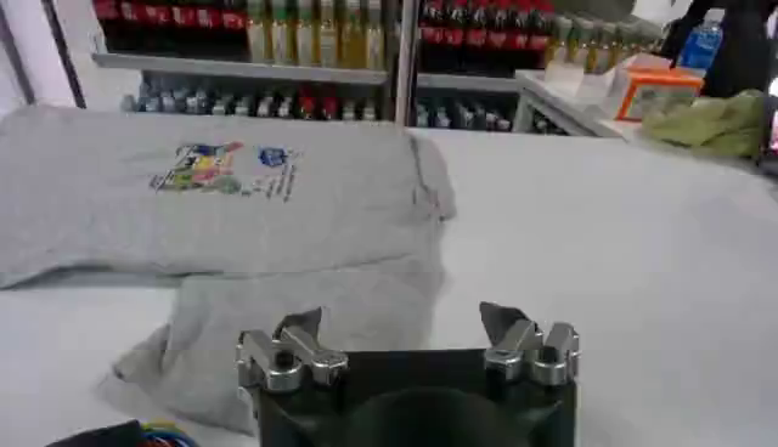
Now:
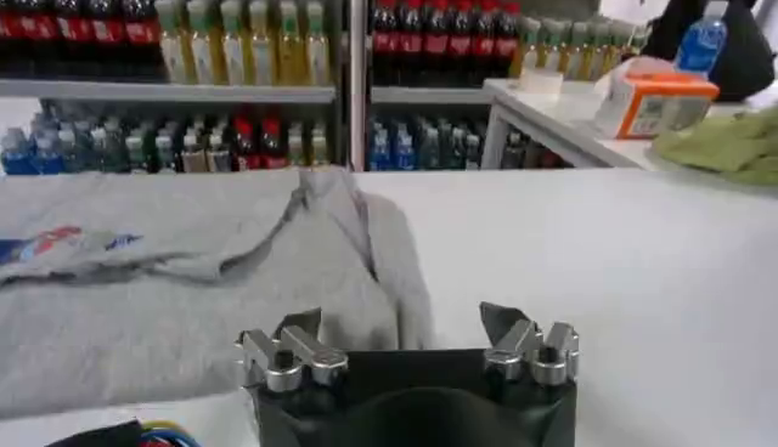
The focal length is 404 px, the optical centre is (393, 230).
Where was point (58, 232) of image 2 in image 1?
[229, 145]
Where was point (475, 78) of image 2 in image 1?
[509, 69]
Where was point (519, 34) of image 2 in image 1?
[551, 31]
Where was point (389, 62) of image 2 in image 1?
[434, 52]
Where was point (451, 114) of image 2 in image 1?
[486, 101]
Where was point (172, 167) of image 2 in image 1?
hidden
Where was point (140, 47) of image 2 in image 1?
[231, 32]
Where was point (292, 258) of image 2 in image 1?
[370, 167]
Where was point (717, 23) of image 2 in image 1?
[715, 28]
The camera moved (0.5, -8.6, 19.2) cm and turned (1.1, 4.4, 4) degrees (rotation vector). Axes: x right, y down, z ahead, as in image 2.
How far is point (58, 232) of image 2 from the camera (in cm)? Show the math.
In image 1: (229, 145)
Lens distortion: small
Without the rotation = (229, 145) rotated by (-1.1, -4.4, -4) degrees = (187, 163)
Shift in x = 187 - 58 = 129 px
Pixels from centre = 187 - 393 = -206 px
Depth = (focal length * move right - pixels from centre * move ahead) / shift = (404 * 0.5 - (-206) * 19.2) / 129 = (202 - (-3955.2)) / 129 = 4157.2 / 129 = 32.2 cm
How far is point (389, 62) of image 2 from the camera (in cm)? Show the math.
In image 1: (434, 52)
Lens distortion: small
Without the rotation = (434, 52) rotated by (-1.1, -4.4, -4) degrees = (391, 60)
Shift in x = 391 - 389 = 2 px, too small to triangulate
Depth ~ 113.8 cm
